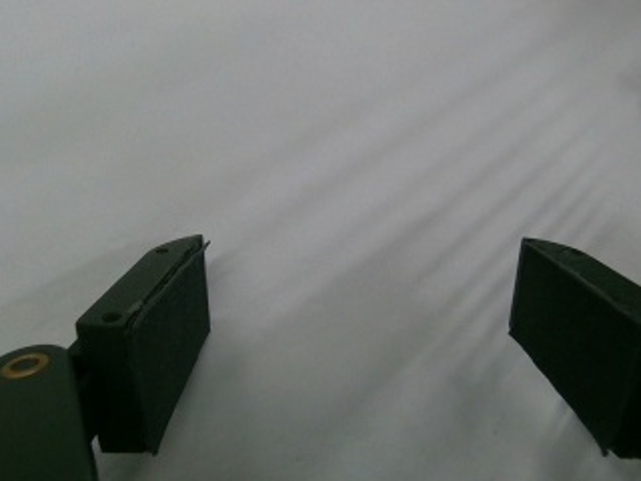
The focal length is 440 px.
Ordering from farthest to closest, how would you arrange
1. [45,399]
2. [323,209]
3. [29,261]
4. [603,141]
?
[603,141]
[323,209]
[29,261]
[45,399]

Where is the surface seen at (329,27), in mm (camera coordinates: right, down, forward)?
(3, -73, 149)

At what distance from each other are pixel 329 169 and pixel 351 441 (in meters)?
0.074

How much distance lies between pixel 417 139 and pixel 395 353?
69 mm

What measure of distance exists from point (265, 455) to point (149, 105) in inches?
3.82

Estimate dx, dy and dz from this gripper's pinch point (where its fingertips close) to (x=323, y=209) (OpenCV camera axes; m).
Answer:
(-0.009, -0.016, 0.010)

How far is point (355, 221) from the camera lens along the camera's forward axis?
12.4 centimetres

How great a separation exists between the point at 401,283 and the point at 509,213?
0.047 metres

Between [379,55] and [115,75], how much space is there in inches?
3.35

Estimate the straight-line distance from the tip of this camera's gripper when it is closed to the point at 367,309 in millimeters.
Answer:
11

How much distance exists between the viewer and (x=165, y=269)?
0.253ft

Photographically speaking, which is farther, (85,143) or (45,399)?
(85,143)

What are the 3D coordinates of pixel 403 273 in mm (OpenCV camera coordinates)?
(23, 9, 122)

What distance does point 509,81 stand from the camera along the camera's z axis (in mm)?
161

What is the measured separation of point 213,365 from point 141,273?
0.036 meters

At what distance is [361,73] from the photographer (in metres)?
0.145

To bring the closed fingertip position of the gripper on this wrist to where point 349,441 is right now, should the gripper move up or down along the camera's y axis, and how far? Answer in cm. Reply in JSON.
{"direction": "down", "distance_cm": 4.0}

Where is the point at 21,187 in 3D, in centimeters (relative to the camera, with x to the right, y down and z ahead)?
(-7.3, -1.3, 10.6)

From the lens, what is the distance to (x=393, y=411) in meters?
0.108

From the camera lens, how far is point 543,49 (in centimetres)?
17.3

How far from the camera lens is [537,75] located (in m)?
0.166

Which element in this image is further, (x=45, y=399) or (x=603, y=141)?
(x=603, y=141)

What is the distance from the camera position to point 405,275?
0.122 meters

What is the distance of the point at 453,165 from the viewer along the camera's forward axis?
140 mm

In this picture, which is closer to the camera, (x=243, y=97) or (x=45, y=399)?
(x=45, y=399)

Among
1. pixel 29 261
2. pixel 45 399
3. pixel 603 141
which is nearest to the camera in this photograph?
pixel 45 399

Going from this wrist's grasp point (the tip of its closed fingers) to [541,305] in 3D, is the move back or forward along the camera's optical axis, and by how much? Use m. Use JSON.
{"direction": "back", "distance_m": 0.027}
